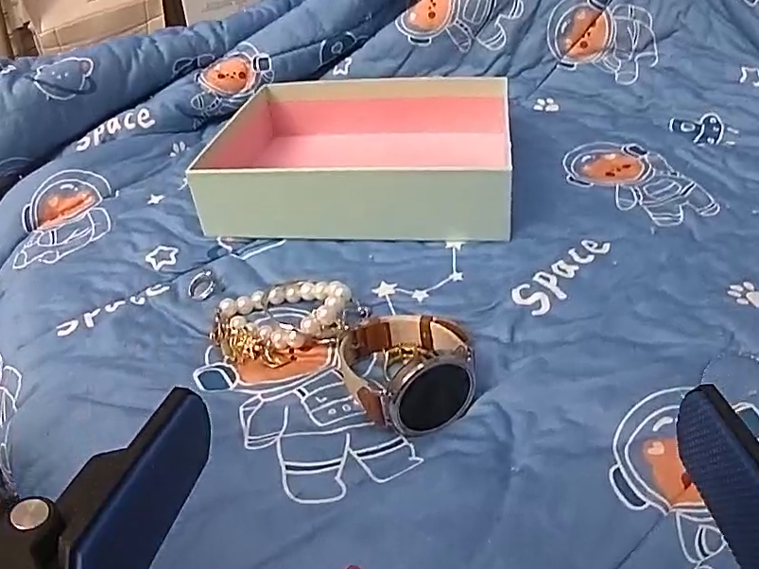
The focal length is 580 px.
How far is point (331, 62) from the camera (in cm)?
53.8
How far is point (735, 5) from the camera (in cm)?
47.0
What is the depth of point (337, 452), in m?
0.22
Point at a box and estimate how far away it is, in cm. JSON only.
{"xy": [411, 126], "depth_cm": 46.3}
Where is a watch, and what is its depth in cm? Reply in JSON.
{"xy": [422, 387], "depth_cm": 22.7}
